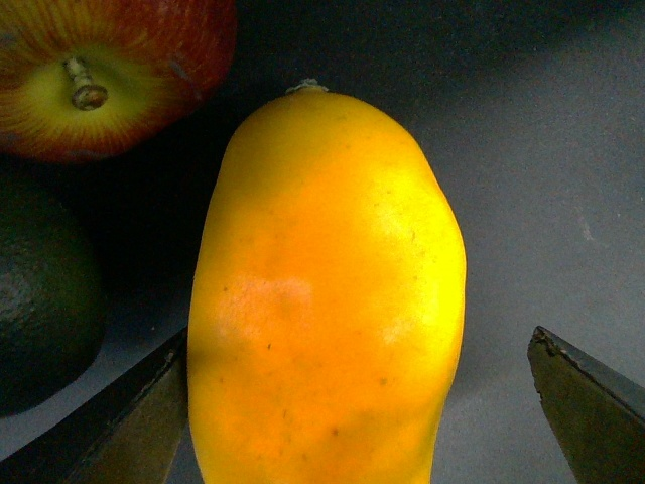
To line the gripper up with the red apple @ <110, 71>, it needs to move 51 mm left.
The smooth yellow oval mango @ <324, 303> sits 30 mm from the gripper's fingertips.
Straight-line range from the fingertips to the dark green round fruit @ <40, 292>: 72 mm.
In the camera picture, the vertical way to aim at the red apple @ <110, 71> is up.
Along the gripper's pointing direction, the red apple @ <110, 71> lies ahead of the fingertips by 12 mm.
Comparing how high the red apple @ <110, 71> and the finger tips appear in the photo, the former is higher.
